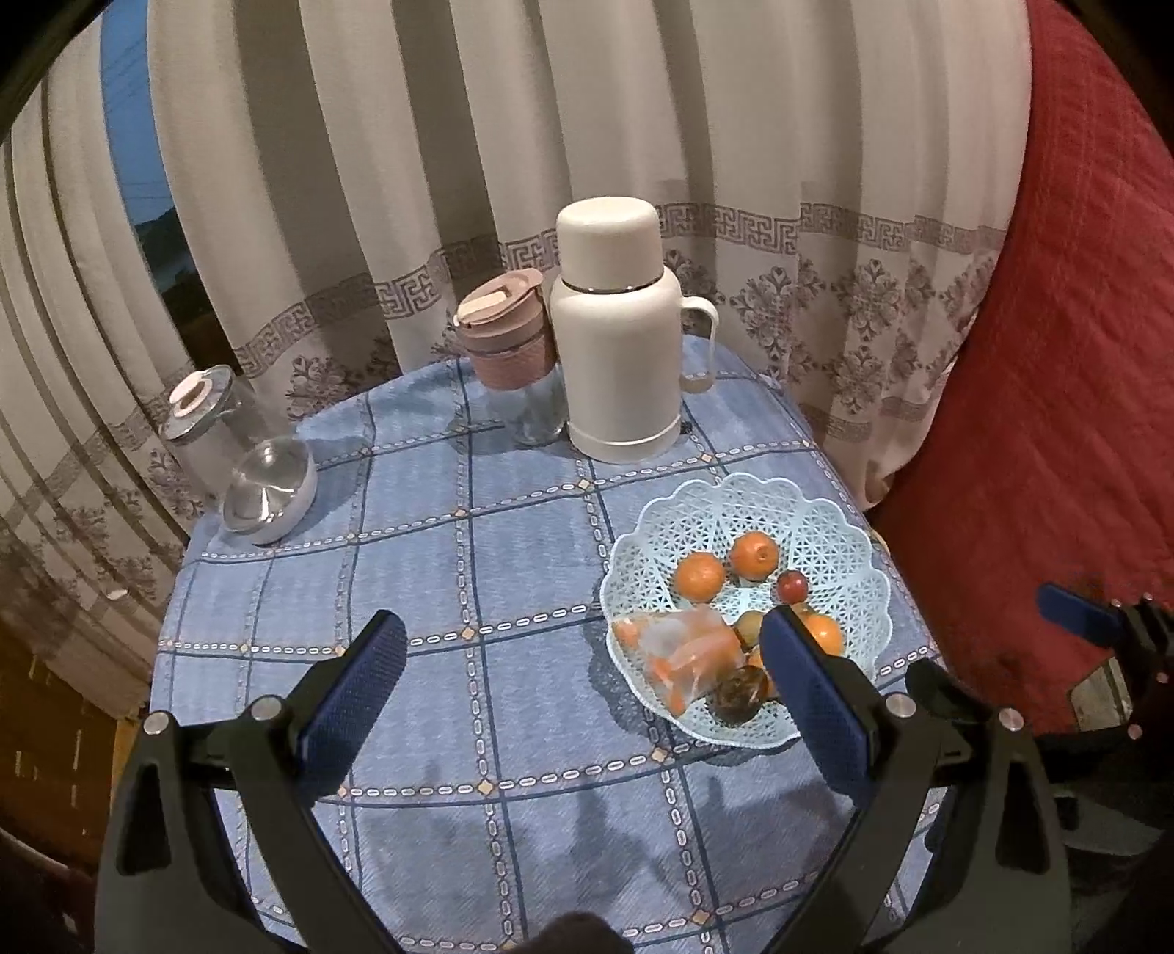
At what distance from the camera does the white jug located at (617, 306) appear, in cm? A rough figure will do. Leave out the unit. 34
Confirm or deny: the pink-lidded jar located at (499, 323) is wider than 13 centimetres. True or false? False
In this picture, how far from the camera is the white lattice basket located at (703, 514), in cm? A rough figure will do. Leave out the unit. 37
